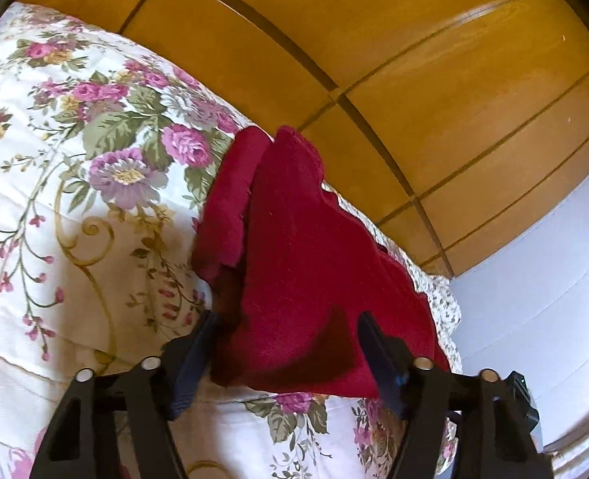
[request] Could you estimate how far the floral bedspread at pixel [87, 225] is from the camera? (in millimetres) Roughly is fine. Return JSON.
[reply] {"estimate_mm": 97}
[request] Which is the far one, the point at [154, 113] or the point at [374, 98]? Return JSON.
[reply] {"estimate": "point at [374, 98]"}
[request] How much is the distance from the point at [365, 344] to the floral bedspread at pixel [87, 225]? (in millimetres) Roughly is fine. Return JSON.
[reply] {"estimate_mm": 151}
